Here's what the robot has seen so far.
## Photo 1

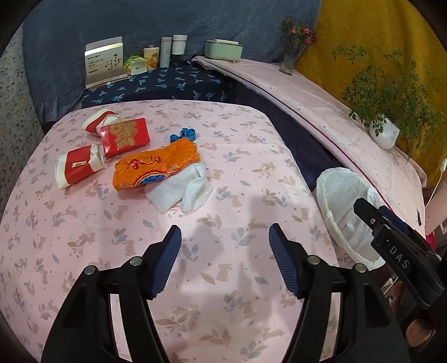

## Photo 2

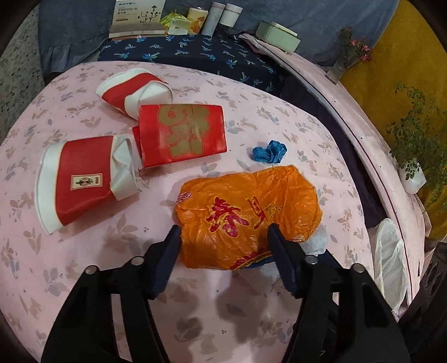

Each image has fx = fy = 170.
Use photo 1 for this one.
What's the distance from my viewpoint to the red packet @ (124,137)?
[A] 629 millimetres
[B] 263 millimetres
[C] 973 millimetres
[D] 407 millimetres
[B] 263 millimetres
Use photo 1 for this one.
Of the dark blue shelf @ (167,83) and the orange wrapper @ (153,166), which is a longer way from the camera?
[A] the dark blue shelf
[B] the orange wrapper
[A] the dark blue shelf
